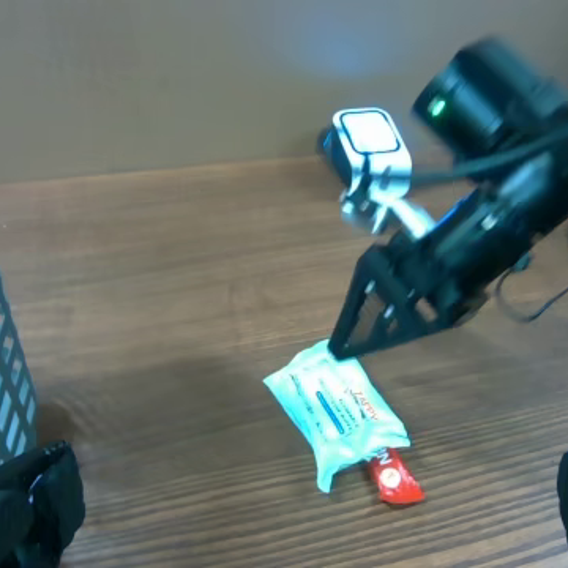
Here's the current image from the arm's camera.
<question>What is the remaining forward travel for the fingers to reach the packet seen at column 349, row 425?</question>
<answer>Approx. 9.3 in</answer>
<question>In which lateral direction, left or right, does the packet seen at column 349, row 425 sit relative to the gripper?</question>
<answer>Right</answer>
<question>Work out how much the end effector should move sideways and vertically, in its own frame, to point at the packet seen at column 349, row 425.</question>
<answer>Right: 0.6 in, down: 7.8 in</answer>
